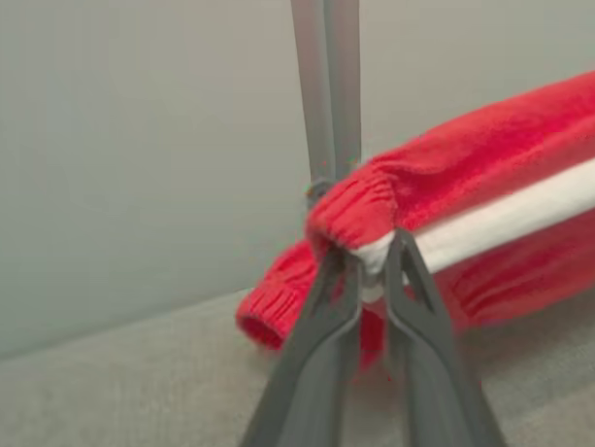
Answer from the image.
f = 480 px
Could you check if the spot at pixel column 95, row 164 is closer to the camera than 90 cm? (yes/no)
yes
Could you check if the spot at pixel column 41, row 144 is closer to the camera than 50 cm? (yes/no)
yes
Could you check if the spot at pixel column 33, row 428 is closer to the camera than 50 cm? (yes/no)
yes
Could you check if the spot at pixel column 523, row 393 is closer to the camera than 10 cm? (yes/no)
no
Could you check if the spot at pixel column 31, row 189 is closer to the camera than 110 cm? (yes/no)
yes
